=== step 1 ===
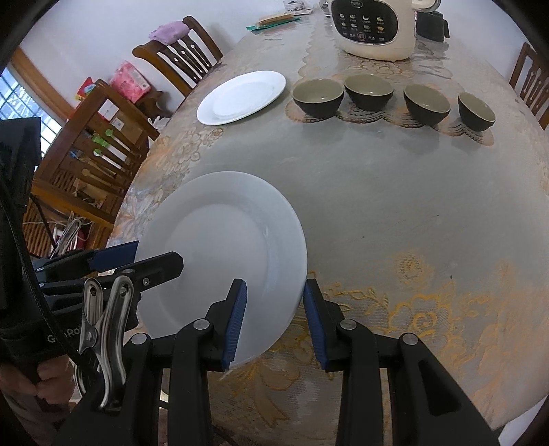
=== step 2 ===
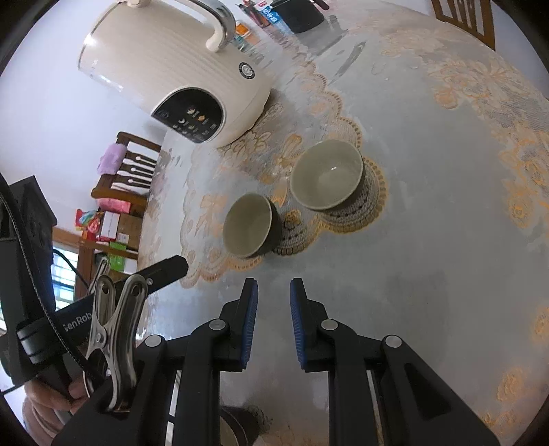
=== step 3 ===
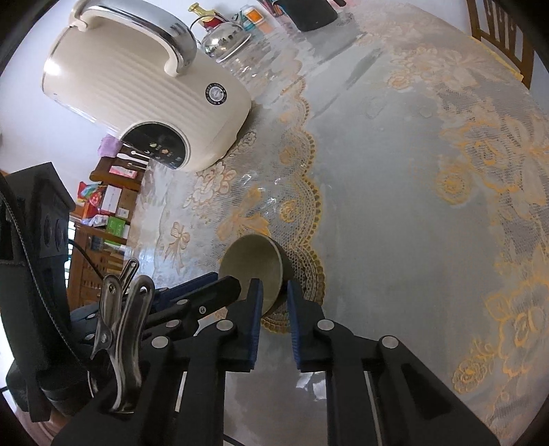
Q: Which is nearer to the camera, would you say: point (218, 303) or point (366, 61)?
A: Point (218, 303)
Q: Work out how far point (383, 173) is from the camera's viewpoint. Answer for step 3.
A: 5.3 in
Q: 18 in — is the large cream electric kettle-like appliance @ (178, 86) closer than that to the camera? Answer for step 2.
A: Yes
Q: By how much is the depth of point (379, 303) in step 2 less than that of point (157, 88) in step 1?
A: 41.7 in
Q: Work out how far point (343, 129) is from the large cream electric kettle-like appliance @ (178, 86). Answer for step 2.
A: 7.7 in
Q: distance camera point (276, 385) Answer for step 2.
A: 6.0 in
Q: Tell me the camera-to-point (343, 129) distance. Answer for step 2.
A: 7.3 in
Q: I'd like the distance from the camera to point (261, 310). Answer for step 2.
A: 7.3 in
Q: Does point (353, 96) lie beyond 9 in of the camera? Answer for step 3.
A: No
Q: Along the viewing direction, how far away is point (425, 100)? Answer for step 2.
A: 5.3 in
